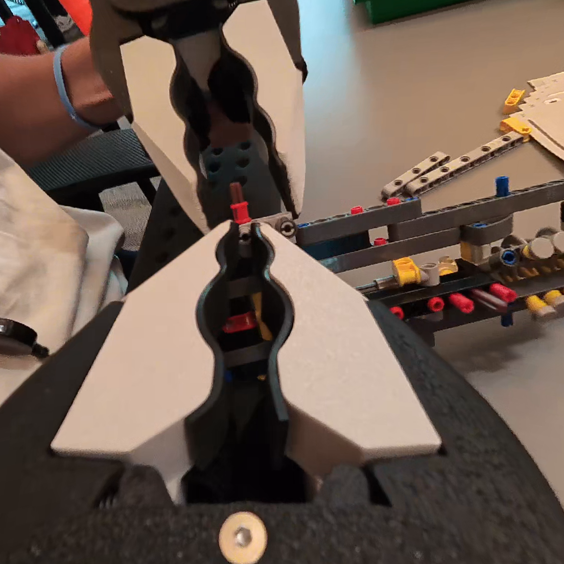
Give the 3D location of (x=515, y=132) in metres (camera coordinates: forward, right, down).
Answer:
(0.280, 0.157, -0.103)

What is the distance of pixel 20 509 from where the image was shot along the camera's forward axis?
0.054m

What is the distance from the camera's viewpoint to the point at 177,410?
0.227ft

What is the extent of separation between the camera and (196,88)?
0.205 m

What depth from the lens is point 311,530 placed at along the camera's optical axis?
0.171ft

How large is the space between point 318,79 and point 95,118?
0.715ft

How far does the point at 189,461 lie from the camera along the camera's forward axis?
0.236ft

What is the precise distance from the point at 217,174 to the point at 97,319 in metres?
0.230

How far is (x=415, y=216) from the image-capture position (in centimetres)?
16.1

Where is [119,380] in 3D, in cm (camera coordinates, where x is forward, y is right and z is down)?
(7.4, -3.1, 1.9)

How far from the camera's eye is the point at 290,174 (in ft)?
0.529

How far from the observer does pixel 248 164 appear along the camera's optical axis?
0.978ft

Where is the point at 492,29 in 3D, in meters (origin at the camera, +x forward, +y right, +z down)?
(0.376, 0.192, -0.236)

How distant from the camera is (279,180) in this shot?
16.4 centimetres
